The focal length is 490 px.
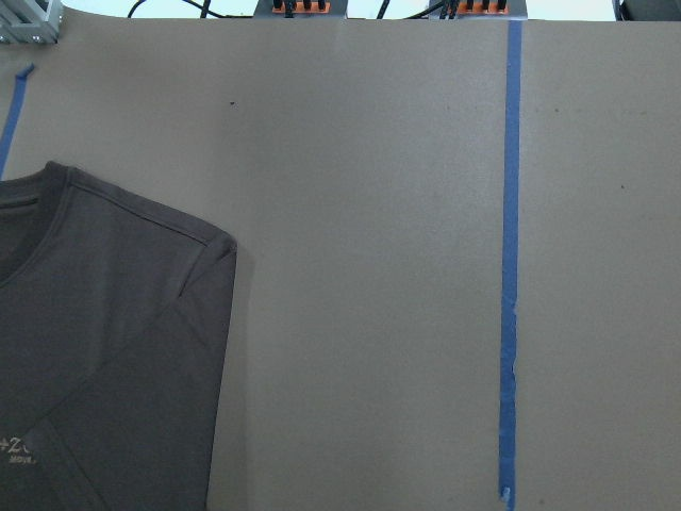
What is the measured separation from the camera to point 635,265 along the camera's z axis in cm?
33.1

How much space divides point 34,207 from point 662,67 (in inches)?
19.25

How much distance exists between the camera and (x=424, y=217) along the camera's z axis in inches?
13.89

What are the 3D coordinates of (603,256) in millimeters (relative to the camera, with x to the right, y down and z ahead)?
(178, 1, 334)

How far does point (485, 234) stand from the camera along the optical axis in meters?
0.346

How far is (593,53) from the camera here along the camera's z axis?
0.373 metres

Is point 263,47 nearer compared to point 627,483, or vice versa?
point 627,483

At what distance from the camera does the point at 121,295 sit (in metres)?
0.359

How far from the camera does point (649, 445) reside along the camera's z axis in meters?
0.302

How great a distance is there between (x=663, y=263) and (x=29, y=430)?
0.447 meters

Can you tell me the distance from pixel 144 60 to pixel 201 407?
0.933 feet

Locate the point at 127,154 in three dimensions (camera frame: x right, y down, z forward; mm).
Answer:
(-170, -78, 389)

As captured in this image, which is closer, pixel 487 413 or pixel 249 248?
pixel 487 413

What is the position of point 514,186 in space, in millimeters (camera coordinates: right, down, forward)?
(124, -48, 352)

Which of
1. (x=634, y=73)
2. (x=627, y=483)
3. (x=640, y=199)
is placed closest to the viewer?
(x=627, y=483)

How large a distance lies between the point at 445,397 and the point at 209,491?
165mm

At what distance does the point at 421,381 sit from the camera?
0.325 meters

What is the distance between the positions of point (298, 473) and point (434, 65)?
0.312m

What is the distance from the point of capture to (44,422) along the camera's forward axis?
0.340 metres

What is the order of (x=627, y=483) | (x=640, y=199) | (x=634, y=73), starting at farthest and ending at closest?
(x=634, y=73)
(x=640, y=199)
(x=627, y=483)

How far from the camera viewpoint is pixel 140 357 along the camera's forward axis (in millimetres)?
346

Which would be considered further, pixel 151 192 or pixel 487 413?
pixel 151 192

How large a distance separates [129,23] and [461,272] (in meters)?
0.346
